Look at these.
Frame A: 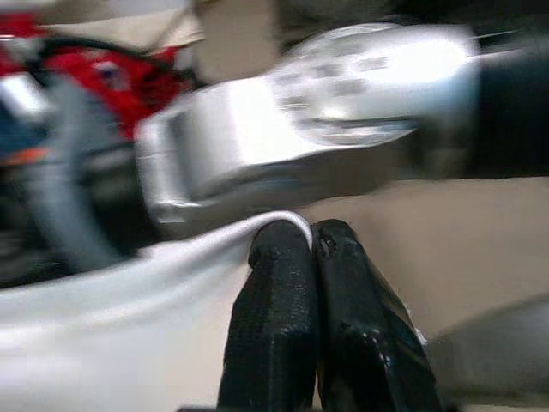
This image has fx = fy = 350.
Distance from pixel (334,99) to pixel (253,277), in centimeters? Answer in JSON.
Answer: {"value_cm": 6.7}
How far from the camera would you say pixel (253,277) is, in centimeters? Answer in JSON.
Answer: {"value_cm": 6.9}
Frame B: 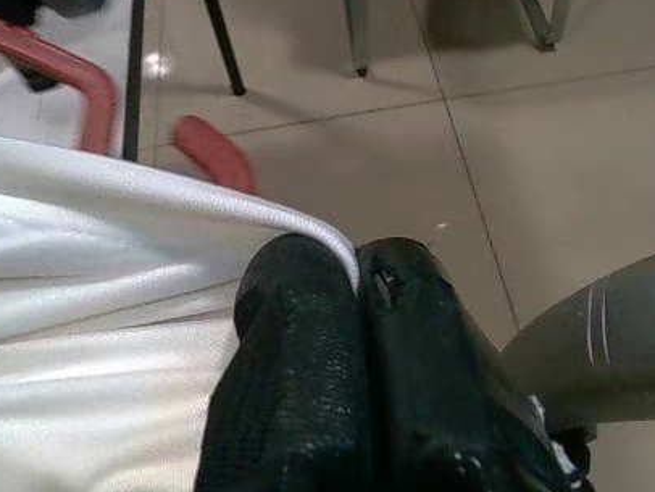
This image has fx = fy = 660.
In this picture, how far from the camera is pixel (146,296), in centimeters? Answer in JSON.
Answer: {"value_cm": 10.9}
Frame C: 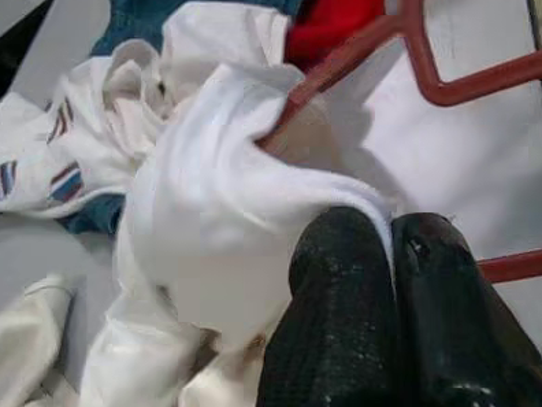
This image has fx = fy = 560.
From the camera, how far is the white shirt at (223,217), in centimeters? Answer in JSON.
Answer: {"value_cm": 12.3}
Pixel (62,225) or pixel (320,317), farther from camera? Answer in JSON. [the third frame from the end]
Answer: {"value": "pixel (62,225)"}
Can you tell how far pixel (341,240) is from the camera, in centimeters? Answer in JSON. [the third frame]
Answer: {"value_cm": 7.8}
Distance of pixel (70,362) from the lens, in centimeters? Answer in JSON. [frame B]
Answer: {"value_cm": 11.4}
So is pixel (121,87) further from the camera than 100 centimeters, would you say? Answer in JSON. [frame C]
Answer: {"value": false}
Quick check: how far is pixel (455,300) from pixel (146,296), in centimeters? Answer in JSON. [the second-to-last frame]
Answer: {"value_cm": 5.6}
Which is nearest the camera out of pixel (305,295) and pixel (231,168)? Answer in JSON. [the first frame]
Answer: {"value": "pixel (305,295)"}
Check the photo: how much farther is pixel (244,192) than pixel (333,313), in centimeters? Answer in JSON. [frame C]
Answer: {"value_cm": 5.3}
